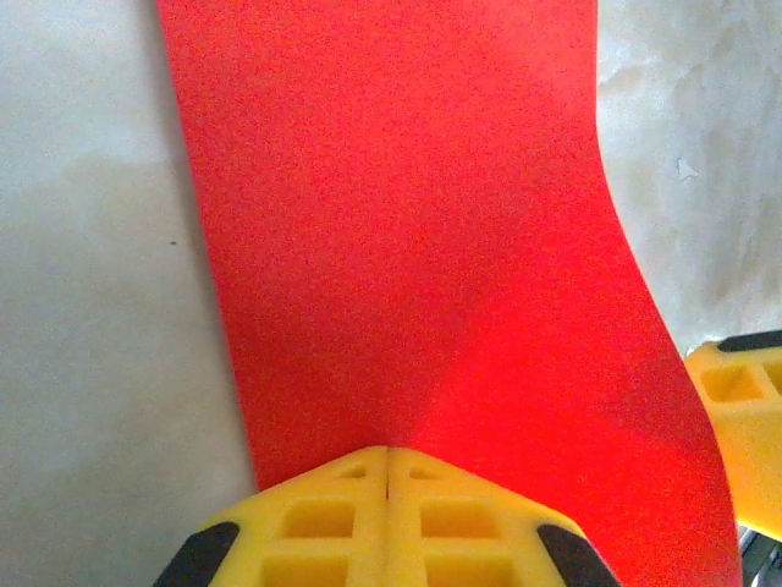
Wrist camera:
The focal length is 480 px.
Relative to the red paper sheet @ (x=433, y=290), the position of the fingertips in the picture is lower.
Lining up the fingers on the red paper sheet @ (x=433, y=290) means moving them 0.01 meters to the right and 0.03 meters up.
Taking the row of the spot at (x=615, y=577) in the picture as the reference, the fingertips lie above it.
